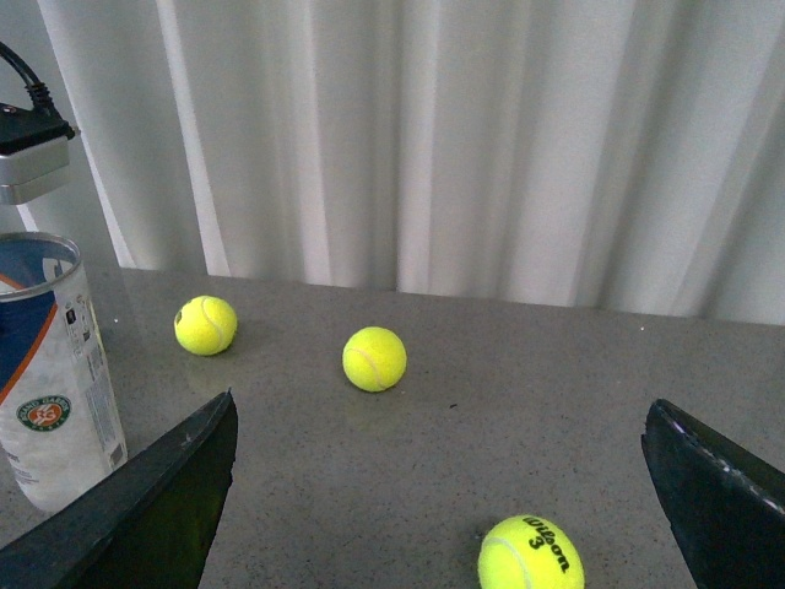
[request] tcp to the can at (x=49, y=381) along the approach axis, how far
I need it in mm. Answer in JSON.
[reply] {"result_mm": 165}
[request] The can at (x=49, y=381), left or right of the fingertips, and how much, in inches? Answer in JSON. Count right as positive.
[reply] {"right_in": -9.0}
